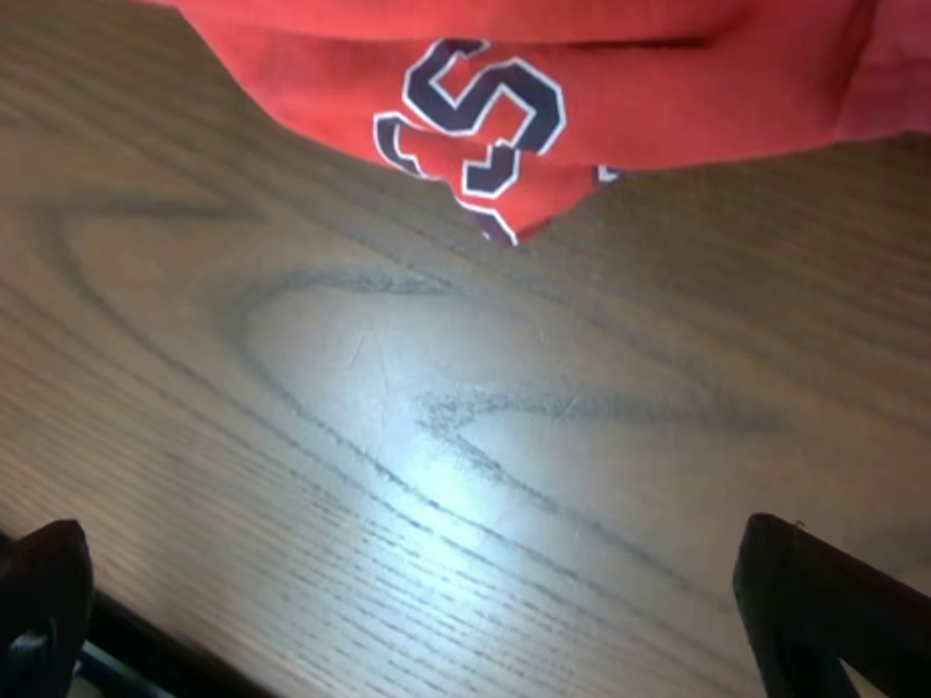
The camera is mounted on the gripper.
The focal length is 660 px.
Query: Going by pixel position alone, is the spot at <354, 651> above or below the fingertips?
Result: In the image, the spot at <354, 651> is below the fingertips.
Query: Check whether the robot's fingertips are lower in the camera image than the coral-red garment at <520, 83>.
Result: Yes.
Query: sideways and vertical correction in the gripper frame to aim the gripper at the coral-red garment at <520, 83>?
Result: The gripper should go 3.0 cm right and 5.9 cm up.
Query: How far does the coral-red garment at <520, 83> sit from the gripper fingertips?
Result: About 13.7 cm straight-line.
